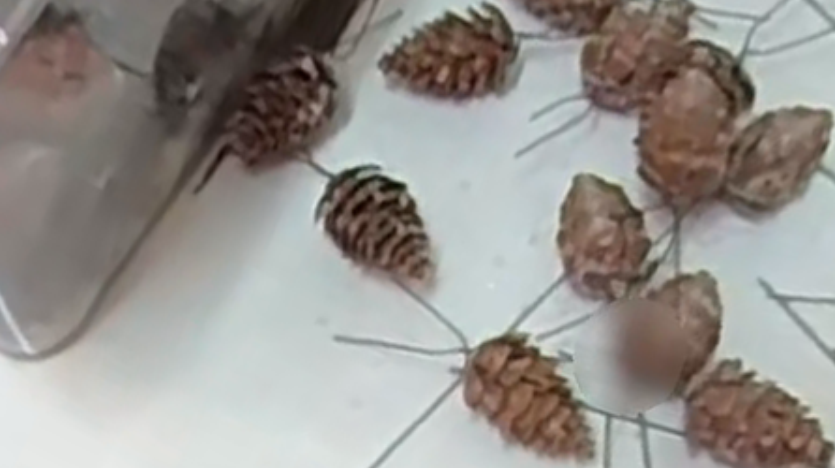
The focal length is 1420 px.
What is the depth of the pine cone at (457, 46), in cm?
39.2
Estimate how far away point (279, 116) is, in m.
0.377
